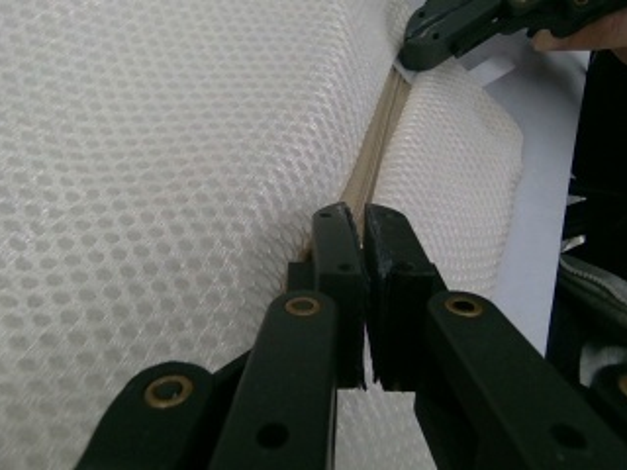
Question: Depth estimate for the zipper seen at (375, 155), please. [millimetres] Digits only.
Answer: 167

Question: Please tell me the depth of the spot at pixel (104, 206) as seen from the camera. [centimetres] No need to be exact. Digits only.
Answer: 11

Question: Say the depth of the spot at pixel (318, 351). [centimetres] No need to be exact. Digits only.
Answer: 6

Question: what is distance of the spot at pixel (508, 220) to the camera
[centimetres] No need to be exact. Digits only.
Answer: 20

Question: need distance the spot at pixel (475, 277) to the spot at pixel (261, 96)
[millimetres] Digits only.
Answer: 110

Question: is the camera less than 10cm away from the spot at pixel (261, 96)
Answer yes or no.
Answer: No

